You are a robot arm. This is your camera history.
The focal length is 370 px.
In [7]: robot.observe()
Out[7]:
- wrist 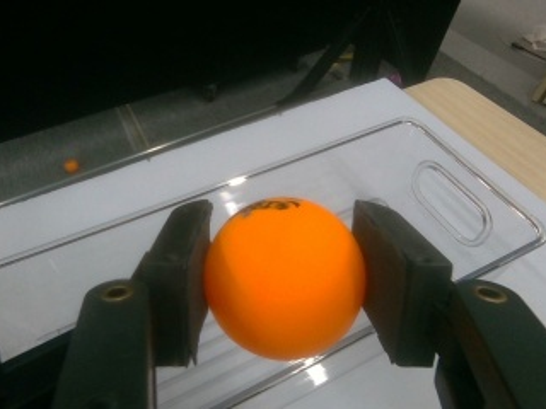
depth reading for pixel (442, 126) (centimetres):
34
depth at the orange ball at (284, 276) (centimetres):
8
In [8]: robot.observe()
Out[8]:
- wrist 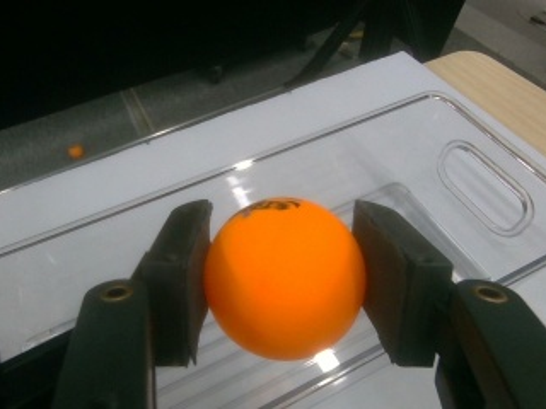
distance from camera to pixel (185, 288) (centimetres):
7
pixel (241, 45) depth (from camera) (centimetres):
124
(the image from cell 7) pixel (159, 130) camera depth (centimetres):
130
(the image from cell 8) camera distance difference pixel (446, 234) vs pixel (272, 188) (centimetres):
4
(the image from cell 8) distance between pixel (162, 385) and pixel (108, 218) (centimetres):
9
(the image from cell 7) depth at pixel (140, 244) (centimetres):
22
